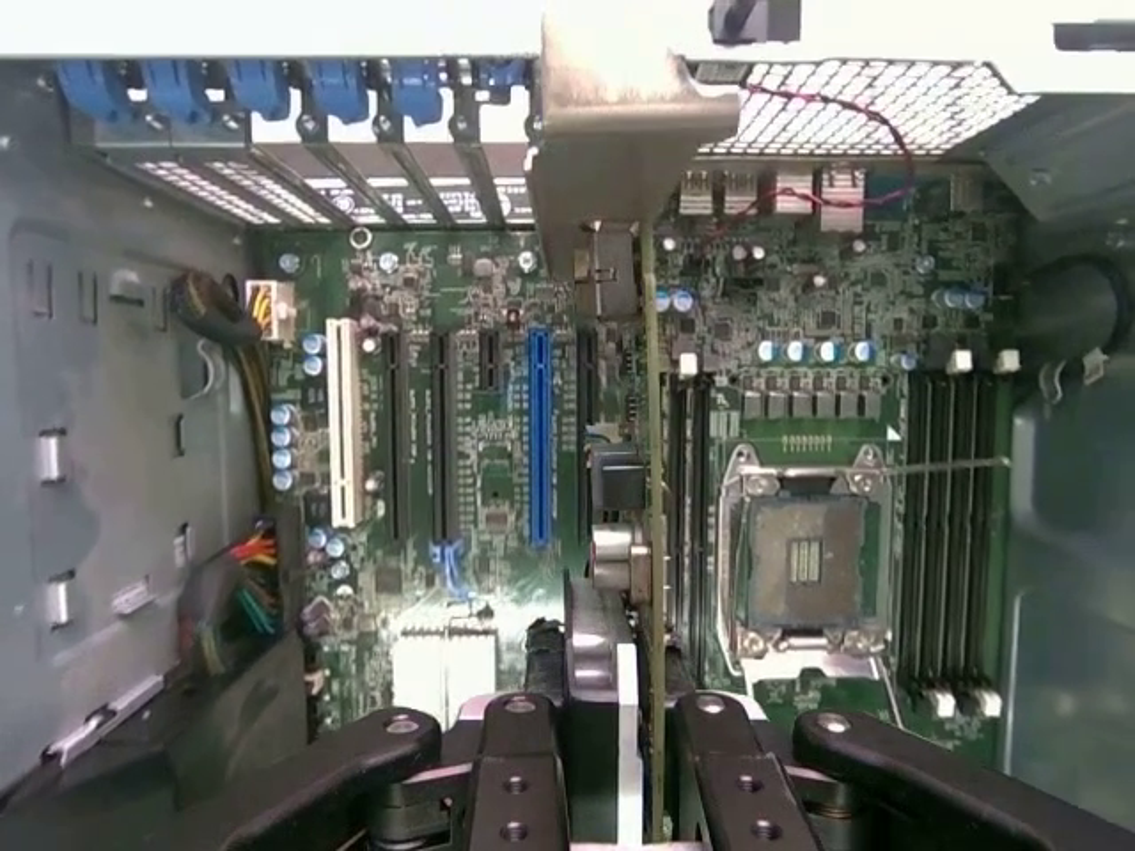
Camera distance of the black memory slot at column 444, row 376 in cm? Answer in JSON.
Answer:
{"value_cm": 29.5}
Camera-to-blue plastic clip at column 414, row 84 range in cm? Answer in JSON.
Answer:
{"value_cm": 17.1}
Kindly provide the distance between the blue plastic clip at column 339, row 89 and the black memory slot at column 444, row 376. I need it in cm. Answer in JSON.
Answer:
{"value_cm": 13.9}
